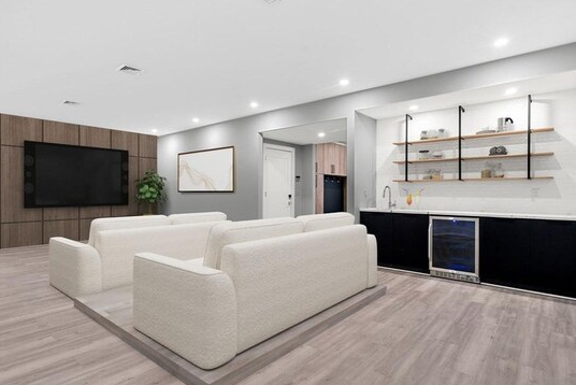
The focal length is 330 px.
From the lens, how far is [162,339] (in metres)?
2.09

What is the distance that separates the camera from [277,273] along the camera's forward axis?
2.22m

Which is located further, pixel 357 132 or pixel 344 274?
pixel 357 132

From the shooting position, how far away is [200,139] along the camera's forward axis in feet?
24.8

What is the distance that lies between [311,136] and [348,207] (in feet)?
8.04

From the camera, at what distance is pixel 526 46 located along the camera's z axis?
353 cm

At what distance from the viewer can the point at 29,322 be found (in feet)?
8.66

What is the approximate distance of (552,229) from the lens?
3.59 meters

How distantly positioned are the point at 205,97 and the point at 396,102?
9.47ft

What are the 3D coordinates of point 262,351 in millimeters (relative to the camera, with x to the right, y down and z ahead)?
(-159, 978, 2059)

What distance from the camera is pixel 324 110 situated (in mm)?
5435

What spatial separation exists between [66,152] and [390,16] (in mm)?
6830

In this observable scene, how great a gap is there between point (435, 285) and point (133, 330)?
327 cm

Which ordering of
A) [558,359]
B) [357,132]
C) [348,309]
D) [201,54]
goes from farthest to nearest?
[357,132] > [201,54] > [348,309] > [558,359]

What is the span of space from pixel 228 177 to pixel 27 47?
3981mm

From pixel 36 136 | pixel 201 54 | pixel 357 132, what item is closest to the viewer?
pixel 201 54

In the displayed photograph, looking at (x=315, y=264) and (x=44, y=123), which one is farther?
(x=44, y=123)

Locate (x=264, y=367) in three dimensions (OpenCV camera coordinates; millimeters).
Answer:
(-143, 1057, 2021)

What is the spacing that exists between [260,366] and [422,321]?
154 cm

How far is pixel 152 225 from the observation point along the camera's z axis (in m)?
3.70

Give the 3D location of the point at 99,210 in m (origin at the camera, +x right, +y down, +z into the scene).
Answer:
(-4.37, 0.41, 7.52)

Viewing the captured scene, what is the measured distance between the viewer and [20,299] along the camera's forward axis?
318 cm

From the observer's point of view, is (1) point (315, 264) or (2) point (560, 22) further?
(2) point (560, 22)
